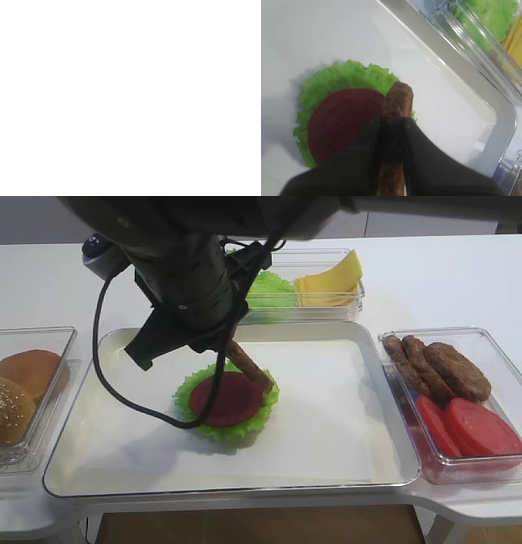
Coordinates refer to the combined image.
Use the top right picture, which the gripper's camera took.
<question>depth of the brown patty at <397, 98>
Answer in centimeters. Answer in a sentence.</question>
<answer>The estimated depth of the brown patty at <397, 98> from the camera is 12.6 cm.</answer>
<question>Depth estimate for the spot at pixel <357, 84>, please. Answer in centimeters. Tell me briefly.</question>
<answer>The depth of the spot at pixel <357, 84> is 19.5 cm.</answer>
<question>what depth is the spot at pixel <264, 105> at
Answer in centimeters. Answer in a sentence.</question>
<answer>The camera depth at the spot at pixel <264, 105> is 18.2 cm.</answer>
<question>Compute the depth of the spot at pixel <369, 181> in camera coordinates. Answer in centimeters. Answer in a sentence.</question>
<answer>The spot at pixel <369, 181> is at a depth of 6.6 cm.</answer>
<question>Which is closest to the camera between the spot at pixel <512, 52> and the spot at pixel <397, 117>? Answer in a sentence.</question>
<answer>In the comparison between the spot at pixel <512, 52> and the spot at pixel <397, 117>, the closer to the camera is the spot at pixel <397, 117>.</answer>
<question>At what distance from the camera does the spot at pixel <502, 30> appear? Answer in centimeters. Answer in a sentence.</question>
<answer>In camera coordinates, the spot at pixel <502, 30> has a depth of 26.0 cm.</answer>
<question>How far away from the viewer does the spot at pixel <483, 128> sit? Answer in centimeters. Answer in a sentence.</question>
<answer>The estimated depth of the spot at pixel <483, 128> from the camera is 28.9 cm.</answer>
